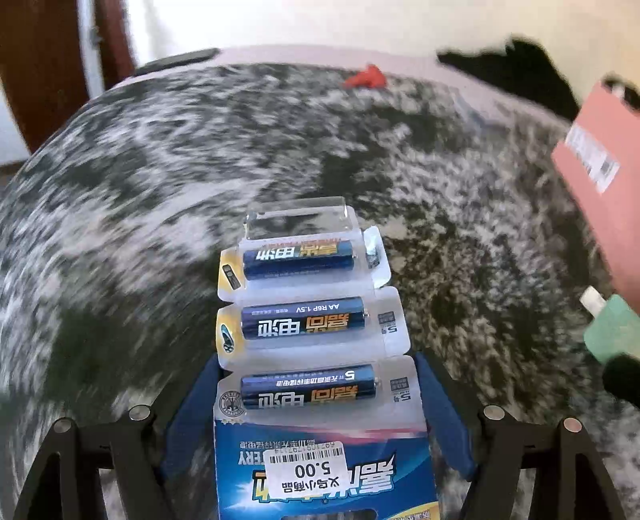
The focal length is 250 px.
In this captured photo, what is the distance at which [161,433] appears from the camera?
0.212 feet

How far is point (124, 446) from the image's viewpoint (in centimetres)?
5.2

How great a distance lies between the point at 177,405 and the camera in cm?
7.7

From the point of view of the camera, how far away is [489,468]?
4.5 cm

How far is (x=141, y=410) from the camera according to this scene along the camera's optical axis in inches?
2.80

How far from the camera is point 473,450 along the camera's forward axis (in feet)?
0.187

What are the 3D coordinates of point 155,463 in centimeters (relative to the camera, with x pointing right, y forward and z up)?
(-4.7, 5.4, -5.8)

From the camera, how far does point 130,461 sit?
47 mm

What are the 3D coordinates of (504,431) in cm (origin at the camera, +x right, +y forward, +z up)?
(6.4, 5.9, -5.3)

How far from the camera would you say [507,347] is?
0.144 meters

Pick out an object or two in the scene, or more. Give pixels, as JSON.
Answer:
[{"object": "bright white strip", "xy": [90, 43]}]
